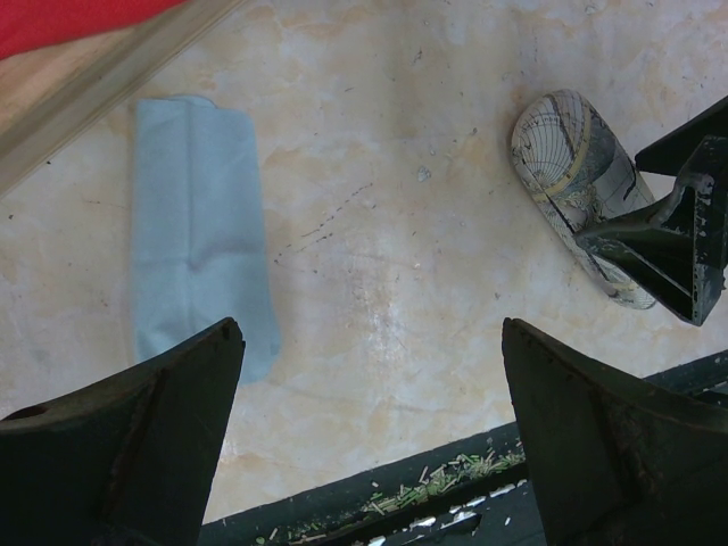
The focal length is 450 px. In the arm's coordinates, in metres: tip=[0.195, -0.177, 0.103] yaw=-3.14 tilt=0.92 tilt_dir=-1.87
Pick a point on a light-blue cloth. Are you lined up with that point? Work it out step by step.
Light-blue cloth: pixel (198, 236)
Spot straight below the gripper: (310, 309)
Error right in the picture ~ -0.055 m
Error up in the picture ~ 0.036 m
Picture right, in the arm's axes = (cos(yaw), sin(yaw)) = (cos(-3.14), sin(-3.14)) = (-1.000, -0.002)
Picture up, in the arm's axes = (-sin(yaw), cos(yaw)) = (0.002, -1.000)
Move = error right * picture right + error up * picture up = -0.055 * (-1.000, -0.002) + 0.036 * (0.002, -1.000) = (0.055, -0.036) m
Target = tip + move = (0.195, -0.177) + (0.055, -0.036) = (0.250, -0.213) m
Distance to move = sqrt(0.055**2 + (-0.036)**2) = 0.066 m
Lined up (within 0.02 m)? 0.066 >= 0.02, so no
